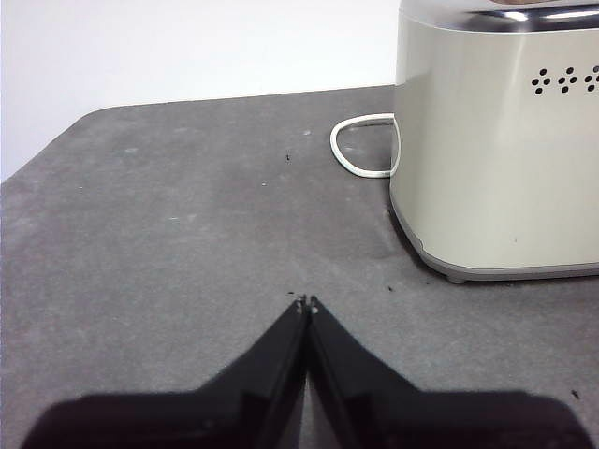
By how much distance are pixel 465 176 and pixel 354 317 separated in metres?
0.12

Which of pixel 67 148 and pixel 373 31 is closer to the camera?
pixel 67 148

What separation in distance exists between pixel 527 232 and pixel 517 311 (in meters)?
0.06

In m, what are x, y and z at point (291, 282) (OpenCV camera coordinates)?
(-0.011, 0.044, 0.327)

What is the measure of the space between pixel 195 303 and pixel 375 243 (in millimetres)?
155

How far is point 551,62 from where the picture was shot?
0.21m

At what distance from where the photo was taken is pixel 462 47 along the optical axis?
8.85 inches

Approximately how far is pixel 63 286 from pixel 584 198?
1.232 feet

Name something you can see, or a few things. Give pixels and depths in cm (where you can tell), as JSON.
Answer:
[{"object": "cream toaster", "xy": [496, 140], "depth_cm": 24.1}, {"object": "dark table", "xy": [188, 243], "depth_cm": 37.9}, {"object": "white cord", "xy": [334, 147]}]

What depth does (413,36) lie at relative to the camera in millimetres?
274

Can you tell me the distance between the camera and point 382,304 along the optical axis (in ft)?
0.98

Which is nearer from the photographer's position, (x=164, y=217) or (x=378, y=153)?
(x=164, y=217)

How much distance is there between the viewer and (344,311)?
297mm

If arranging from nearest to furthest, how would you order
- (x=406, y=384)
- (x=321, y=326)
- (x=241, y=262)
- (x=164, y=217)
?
1. (x=406, y=384)
2. (x=321, y=326)
3. (x=241, y=262)
4. (x=164, y=217)

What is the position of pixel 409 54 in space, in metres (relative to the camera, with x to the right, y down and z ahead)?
(0.070, -0.115, 0.288)

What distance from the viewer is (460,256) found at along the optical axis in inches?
11.48

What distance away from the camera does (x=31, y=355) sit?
0.927 feet

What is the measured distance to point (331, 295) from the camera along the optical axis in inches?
12.29
